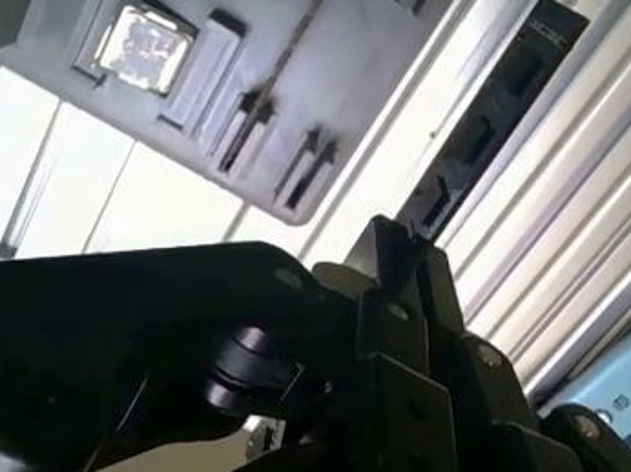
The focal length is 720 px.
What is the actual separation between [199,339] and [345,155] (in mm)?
274

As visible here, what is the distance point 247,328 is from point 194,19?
26.7 cm

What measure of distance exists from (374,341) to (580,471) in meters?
0.034

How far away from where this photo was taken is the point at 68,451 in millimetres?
69

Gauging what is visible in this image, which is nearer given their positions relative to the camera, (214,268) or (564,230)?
(214,268)

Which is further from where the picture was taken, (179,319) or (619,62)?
(619,62)

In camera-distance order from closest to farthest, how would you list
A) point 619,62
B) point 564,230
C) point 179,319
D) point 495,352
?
1. point 179,319
2. point 495,352
3. point 619,62
4. point 564,230

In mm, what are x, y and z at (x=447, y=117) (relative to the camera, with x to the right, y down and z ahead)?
(66, -58, 359)

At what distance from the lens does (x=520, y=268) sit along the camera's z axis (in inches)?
15.38

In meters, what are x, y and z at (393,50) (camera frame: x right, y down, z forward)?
(0.037, -0.086, 0.340)

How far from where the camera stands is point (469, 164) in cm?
14.3

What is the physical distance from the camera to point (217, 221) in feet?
1.281

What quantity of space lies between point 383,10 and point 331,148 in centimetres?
6.9

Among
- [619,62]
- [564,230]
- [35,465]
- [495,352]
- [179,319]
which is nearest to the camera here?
[35,465]

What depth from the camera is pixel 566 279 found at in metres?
0.392

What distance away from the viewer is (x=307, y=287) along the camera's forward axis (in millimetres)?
113

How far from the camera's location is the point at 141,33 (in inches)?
13.23

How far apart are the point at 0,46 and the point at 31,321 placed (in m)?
0.291

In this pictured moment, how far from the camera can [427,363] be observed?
0.354ft

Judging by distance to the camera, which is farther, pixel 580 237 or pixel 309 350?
pixel 580 237

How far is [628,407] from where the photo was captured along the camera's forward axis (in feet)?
1.272

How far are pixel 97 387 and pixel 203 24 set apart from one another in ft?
0.940

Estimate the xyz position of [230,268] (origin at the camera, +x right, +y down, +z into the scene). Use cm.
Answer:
(-1.2, 0.5, 10.8)
